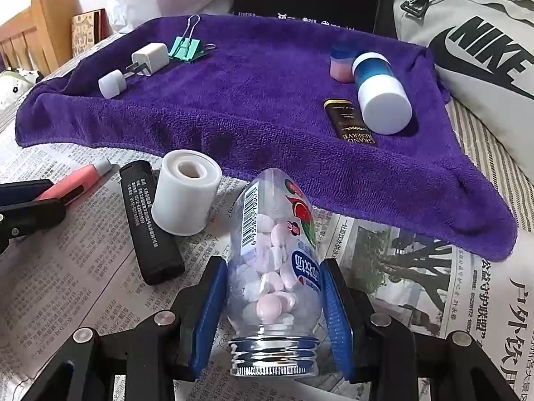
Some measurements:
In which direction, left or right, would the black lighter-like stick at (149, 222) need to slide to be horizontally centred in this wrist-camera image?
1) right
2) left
1
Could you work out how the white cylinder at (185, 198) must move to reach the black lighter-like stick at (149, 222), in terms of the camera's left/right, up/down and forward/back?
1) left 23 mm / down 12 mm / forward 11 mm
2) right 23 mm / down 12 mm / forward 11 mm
1
